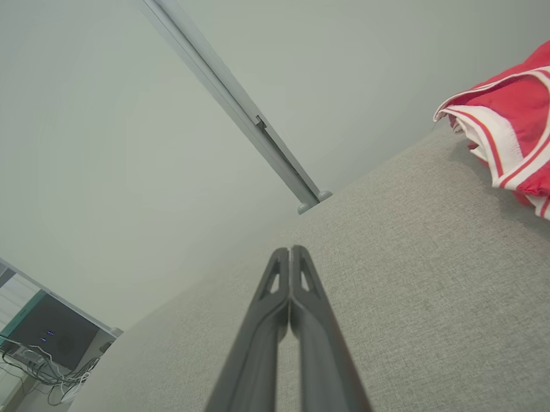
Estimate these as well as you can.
estimated 3D distance, point (x=470, y=347) to point (x=413, y=199) = 17.3 cm.
point-to-point distance point (x=199, y=32)–point (x=390, y=113) = 46.8 cm.
nearest to cam (point (x=89, y=397)|point (x=79, y=219)) = Point (x=89, y=397).
point (x=193, y=264) depth = 96.5 cm.
depth order point (x=470, y=347) vs point (x=390, y=113) - farther = Point (x=390, y=113).
